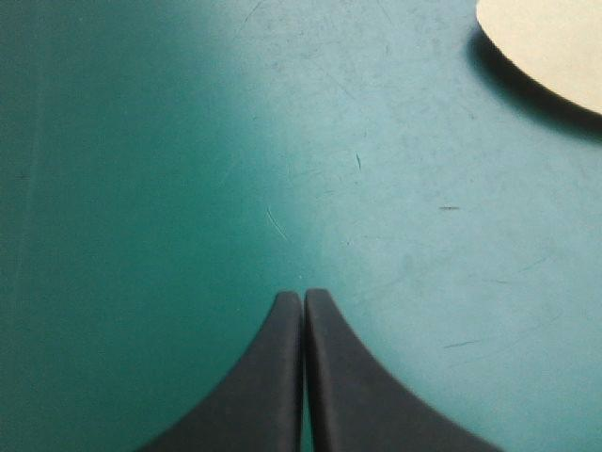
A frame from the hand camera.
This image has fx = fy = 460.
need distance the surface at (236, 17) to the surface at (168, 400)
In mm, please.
217
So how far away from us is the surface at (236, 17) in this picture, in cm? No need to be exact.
29
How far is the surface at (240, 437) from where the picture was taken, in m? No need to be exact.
0.06
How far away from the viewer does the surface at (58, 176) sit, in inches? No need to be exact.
11
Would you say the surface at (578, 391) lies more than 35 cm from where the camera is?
No
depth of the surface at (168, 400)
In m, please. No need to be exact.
0.22
